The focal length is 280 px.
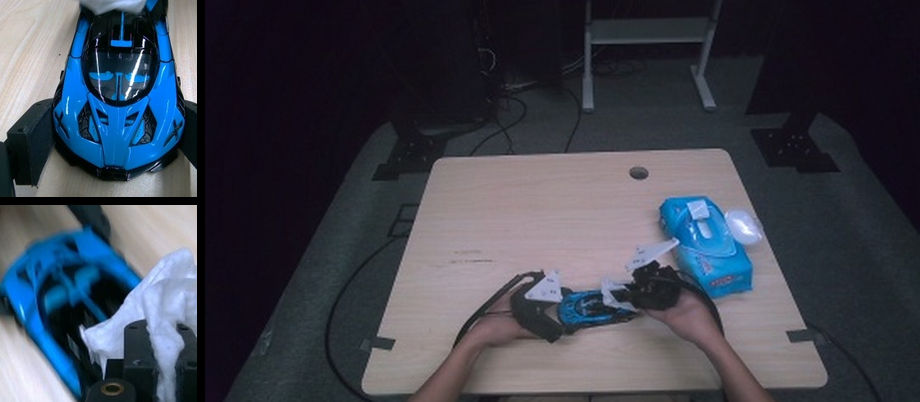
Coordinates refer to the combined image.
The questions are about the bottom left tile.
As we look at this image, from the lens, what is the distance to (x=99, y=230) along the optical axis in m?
0.168

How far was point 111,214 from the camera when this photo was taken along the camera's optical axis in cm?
20.3

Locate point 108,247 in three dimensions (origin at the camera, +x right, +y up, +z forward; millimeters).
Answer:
(6, 31, 162)

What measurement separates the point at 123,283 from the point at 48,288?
3.9 centimetres

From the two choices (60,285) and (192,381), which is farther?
(60,285)

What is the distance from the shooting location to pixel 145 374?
70 mm

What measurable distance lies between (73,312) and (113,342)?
0.051 m

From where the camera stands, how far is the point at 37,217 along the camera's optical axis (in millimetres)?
216

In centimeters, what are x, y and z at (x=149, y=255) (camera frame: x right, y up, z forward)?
(3.3, 3.0, 18.0)

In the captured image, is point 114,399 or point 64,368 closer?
point 114,399

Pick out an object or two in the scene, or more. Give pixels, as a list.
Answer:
- white wipe (178, 288)

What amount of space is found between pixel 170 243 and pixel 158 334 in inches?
4.22

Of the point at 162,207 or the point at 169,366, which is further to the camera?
the point at 162,207

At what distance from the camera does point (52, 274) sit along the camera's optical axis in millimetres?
158

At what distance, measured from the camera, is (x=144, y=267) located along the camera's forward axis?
176mm

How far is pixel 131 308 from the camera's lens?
10.2 cm

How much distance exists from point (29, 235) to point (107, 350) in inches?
5.43

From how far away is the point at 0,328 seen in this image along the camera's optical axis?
0.575 feet
